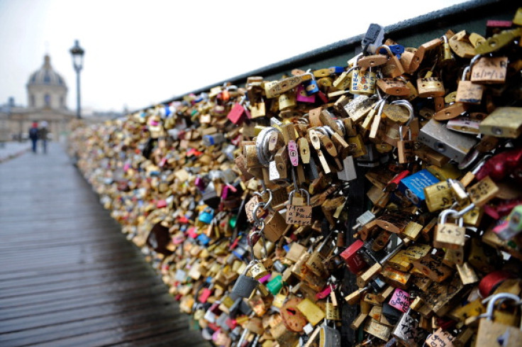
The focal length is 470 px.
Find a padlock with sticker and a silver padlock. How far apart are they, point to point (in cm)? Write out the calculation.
Padlock with sticker: pixel (449, 231), depth ≈ 57.6 cm
Silver padlock: pixel (446, 140), depth ≈ 62.8 cm
Gap across the image ≈ 11.5 cm
Depth gap = 62.8 - 57.6 = 5.2 cm
Total distance = √(gap across the image² + depth gap²) = √(11.5² + 5.2²) = 12.6 cm
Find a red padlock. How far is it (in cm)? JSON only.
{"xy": [354, 257], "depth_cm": 75.6}
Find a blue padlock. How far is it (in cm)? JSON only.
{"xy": [417, 186], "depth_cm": 66.8}
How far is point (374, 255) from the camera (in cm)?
74.4
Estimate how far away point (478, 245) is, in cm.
61.0
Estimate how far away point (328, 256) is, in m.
0.85
